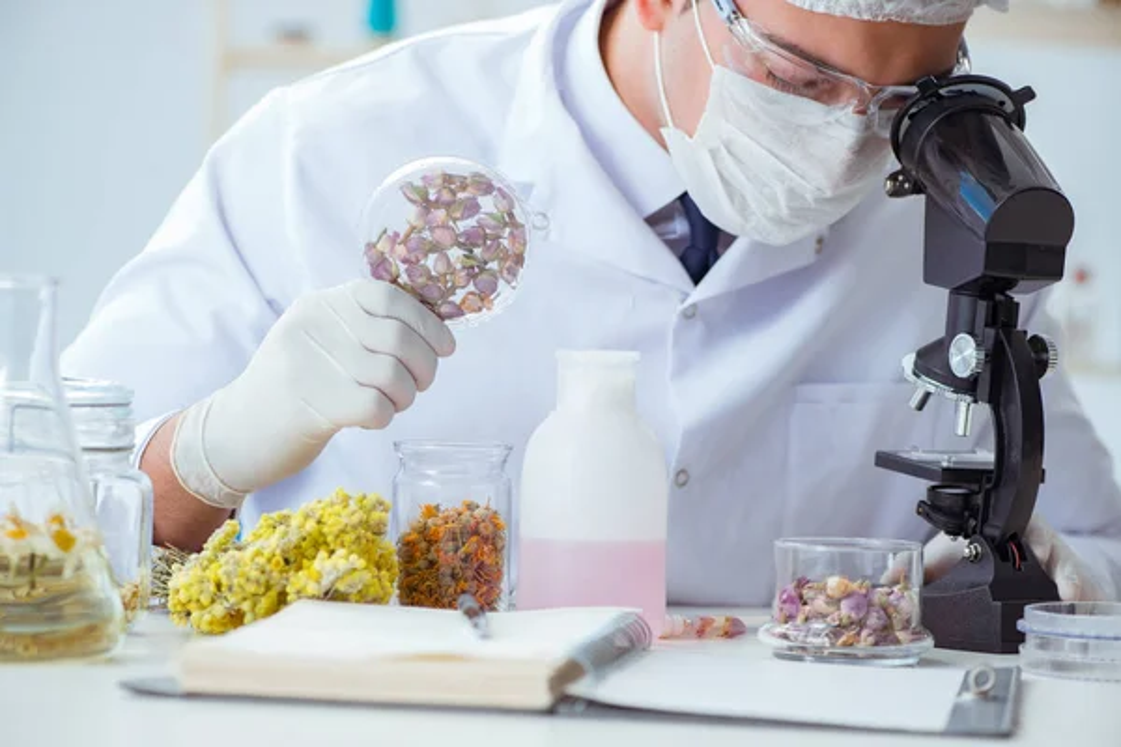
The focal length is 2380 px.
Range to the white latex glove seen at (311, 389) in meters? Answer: 1.33m.
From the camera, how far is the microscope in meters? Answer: 1.28m.
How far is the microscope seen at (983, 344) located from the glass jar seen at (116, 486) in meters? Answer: 0.47m.
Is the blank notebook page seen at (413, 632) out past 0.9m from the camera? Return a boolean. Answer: True
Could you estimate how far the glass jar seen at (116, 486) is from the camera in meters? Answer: 1.23m.
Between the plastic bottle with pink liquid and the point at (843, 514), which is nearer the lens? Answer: The plastic bottle with pink liquid.
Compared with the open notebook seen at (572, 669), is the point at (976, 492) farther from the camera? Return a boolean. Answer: True
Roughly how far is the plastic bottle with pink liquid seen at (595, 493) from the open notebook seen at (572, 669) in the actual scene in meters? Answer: 0.17m.
